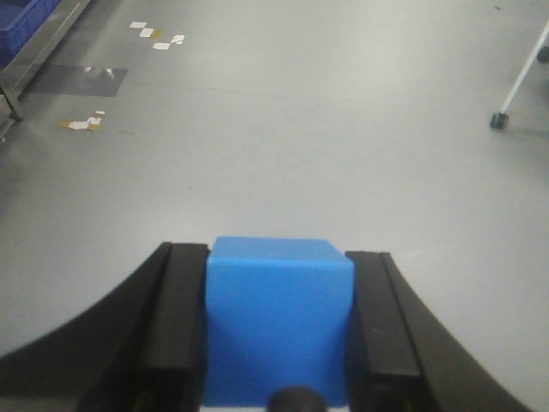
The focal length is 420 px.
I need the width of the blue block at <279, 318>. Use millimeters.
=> approx. 31mm
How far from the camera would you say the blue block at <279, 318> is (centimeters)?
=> approx. 9.4cm
